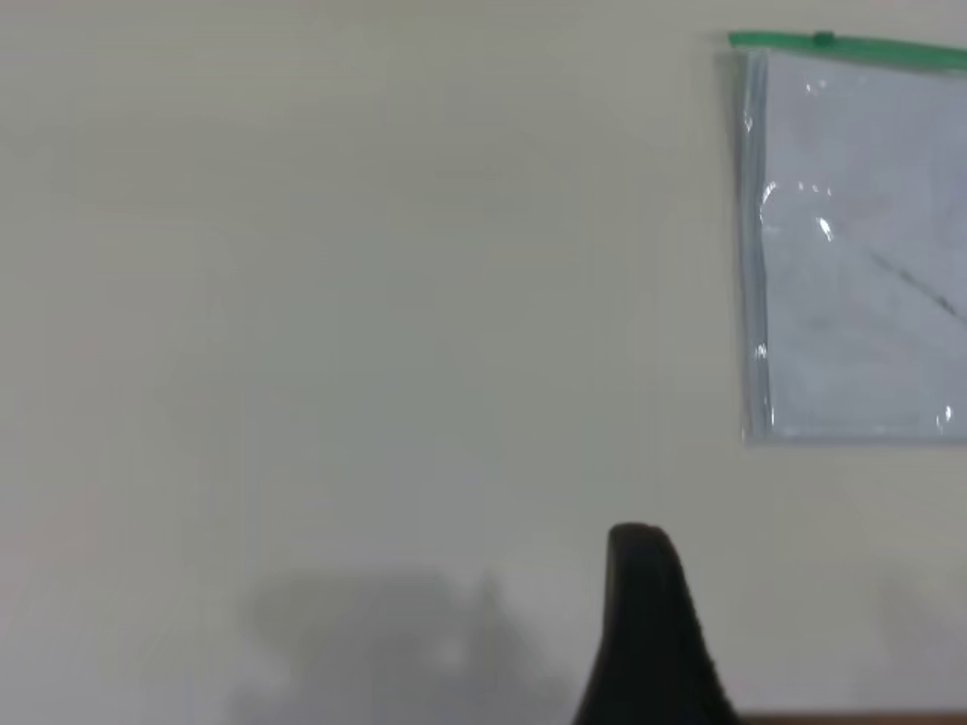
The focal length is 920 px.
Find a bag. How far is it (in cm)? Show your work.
Pixel: (861, 256)
Endpoints: (848, 38), (848, 441)
Span in the image = 441 - 38 = 403 px
Actual span ≈ 24.5 cm
Depth = focal length · actual span / span in the image = 920 · 24.5 / 403 = 55.9 cm
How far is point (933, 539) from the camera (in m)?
0.501
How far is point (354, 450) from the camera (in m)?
0.489
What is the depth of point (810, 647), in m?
0.484
